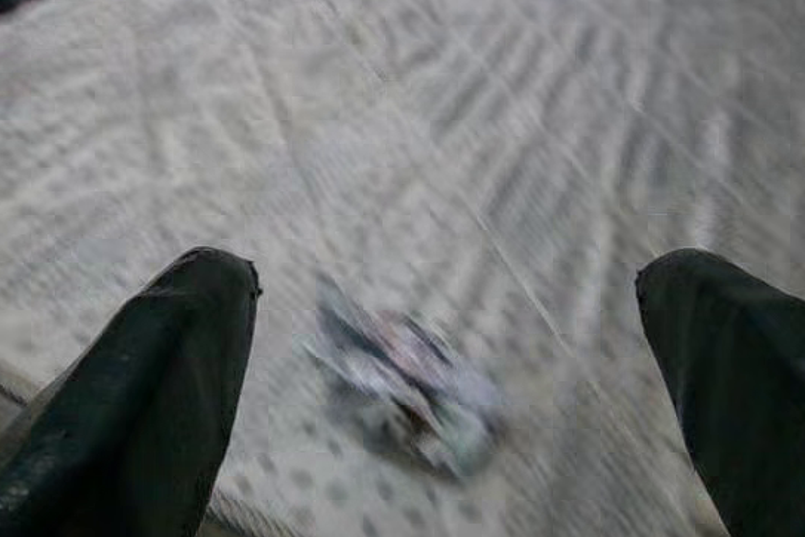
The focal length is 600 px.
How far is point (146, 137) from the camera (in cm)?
43.6
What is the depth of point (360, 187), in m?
0.41
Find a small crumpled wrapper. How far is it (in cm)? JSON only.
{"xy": [403, 381], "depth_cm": 27.2}
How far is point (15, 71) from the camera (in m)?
0.49
